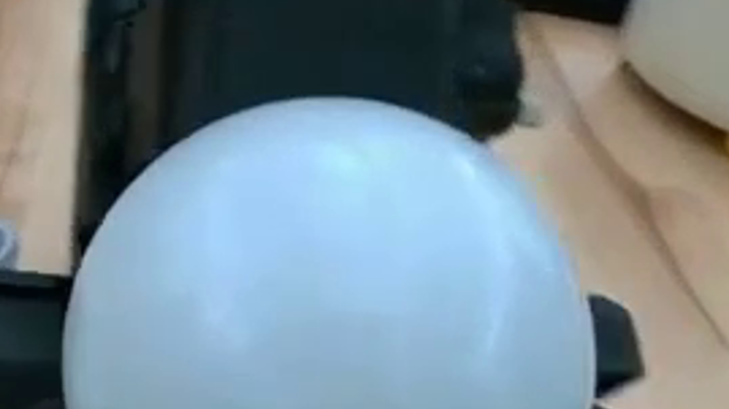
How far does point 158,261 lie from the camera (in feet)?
0.280

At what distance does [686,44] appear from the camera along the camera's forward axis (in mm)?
452

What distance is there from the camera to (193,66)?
12.5cm

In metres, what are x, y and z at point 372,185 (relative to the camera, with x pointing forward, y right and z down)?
(0.088, 0.000, -0.002)

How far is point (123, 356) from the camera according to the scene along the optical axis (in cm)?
8.4

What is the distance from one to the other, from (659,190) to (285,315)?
36.1cm

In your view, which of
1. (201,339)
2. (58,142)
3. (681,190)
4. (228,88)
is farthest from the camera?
(681,190)

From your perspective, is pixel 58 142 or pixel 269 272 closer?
pixel 269 272

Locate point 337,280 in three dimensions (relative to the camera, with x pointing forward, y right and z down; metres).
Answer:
(0.082, -0.003, 0.007)

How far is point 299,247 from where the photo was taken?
83 millimetres

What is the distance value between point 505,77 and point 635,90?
0.367 m

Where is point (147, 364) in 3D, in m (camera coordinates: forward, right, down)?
(0.082, -0.021, 0.016)

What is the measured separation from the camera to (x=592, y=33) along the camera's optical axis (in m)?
0.535

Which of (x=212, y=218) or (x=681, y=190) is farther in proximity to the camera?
(x=681, y=190)

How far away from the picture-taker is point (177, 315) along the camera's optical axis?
8.2cm

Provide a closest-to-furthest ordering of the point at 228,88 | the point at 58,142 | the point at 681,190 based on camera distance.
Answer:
the point at 228,88 → the point at 58,142 → the point at 681,190

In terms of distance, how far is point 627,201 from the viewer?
0.398m

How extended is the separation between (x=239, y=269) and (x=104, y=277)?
1.7 centimetres

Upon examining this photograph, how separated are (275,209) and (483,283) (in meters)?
0.022

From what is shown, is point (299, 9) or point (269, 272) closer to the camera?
point (269, 272)

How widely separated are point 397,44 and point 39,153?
218mm

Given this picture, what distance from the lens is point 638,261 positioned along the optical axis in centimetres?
36.4

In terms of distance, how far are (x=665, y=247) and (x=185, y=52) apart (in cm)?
29.3
